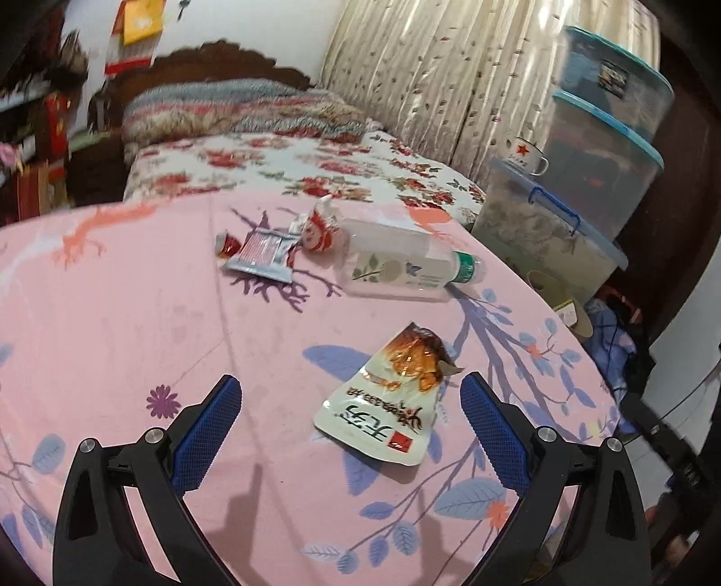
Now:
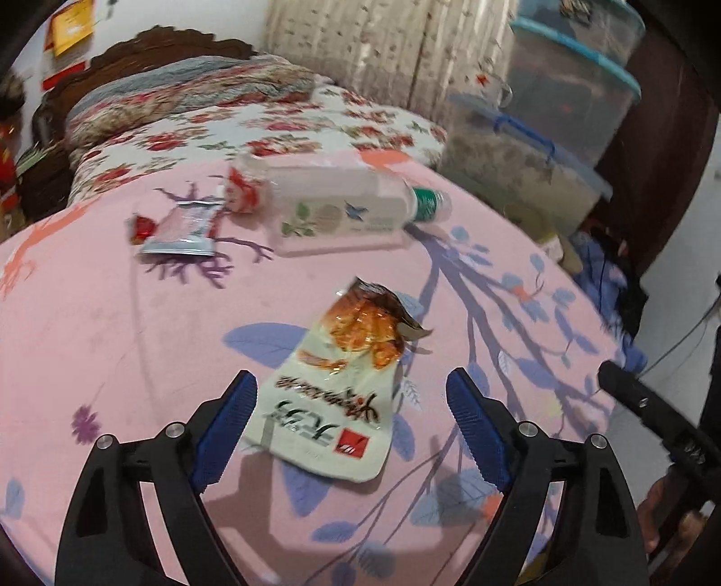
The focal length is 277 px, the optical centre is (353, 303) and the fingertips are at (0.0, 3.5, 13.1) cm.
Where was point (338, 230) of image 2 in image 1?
[396, 280]
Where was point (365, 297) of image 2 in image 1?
[418, 337]
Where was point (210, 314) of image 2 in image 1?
[290, 331]
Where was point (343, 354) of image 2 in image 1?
[398, 377]
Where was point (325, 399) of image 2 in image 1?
[383, 407]
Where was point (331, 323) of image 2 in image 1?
[390, 353]
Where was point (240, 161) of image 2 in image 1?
[322, 207]
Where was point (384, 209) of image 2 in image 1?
[435, 269]
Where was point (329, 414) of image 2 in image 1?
[385, 418]
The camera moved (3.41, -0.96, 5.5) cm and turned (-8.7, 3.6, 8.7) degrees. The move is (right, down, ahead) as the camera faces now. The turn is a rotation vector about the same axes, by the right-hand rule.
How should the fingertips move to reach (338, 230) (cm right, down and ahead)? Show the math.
Match in image 1: (396, 280)
Lens distortion: small
Corrected for the turn = (396, 280) rotated by (8.7, -3.6, -8.7) degrees = (372, 232)
Shift in x = 372 − 338 = 34 px
Pixels from centre = 372 − 353 = 19 px
Depth = (focal length × move right − pixels from centre × move ahead) / shift = (277 × 3.41 − 19 × 5.5) / 34 = (944.57 − 104.5) / 34 = 840.07 / 34 = 24.7 cm
Right of the camera ≈ -1.4 cm
Down from the camera ≈ -6.7 cm
Offset = (right, down, depth) − fingertips = (-1.4, -6.7, 24.7) − (0.0, 3.5, 13.1) = (-1.4, -10.2, 11.6) cm
Between the fingers? no
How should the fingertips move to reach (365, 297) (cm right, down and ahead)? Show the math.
Match in image 1: (418, 337)
Lens distortion: small
Corrected for the turn = (418, 337) rotated by (8.7, -3.6, -8.7) degrees = (401, 286)
Shift in x = 401 − 365 = 36 px
Pixels from centre = 401 − 353 = 48 px
Depth = (focal length × move right − pixels from centre × move ahead) / shift = (277 × 3.41 − 48 × 5.5) / 36 = (944.57 − 264) / 36 = 680.57 / 36 = 18.9 cm
Right of the camera = (x − centre x) × depth / focal length = (365 − 353) × 18.9 / 277 = 0.8 cm
Down from the camera = (y − centre y) × depth / focal length = (297 − 303) × 18.9 / 277 = -0.4 cm
Offset = (right, down, depth) − fingertips = (0.8, -0.4, 18.9) − (0.0, 3.5, 13.1) = (0.8, -3.9, 5.8) cm
Between the fingers? no
